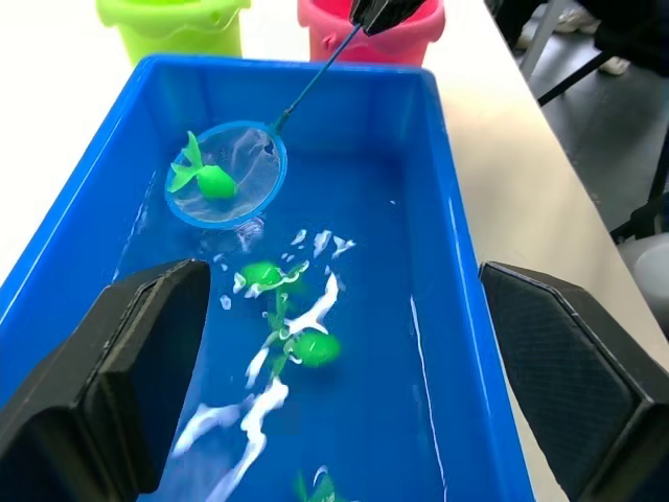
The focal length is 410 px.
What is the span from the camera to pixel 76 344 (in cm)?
6.1

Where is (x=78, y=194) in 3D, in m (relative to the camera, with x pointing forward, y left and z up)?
(0.192, 0.118, 0.028)

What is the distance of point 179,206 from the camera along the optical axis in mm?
227

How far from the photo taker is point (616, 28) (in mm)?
1085

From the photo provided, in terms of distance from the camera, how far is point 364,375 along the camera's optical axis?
0.199 m

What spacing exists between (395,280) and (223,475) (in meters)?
0.128

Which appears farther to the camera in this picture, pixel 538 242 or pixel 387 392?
pixel 538 242

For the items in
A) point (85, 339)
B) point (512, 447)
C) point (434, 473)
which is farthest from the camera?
point (434, 473)

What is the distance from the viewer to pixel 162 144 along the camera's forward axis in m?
0.271

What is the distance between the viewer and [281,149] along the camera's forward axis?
0.234m

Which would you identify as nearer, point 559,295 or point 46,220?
point 559,295

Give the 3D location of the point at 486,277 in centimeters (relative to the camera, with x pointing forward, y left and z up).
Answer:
(10.2, -3.8, -0.6)

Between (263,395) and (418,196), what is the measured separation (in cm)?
13.7

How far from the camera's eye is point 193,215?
0.223 metres

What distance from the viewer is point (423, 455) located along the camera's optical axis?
0.178 metres

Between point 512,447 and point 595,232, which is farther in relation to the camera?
point 595,232

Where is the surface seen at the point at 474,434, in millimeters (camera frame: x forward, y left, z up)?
(141, -49, -63)

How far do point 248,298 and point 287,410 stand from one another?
62 millimetres

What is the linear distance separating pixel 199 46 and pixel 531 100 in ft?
0.996

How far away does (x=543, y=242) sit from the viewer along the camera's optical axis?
26.7 centimetres

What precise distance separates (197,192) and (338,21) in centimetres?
14.3

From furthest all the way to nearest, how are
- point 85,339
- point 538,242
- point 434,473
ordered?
point 538,242 > point 434,473 > point 85,339

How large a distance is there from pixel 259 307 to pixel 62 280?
3.57 inches
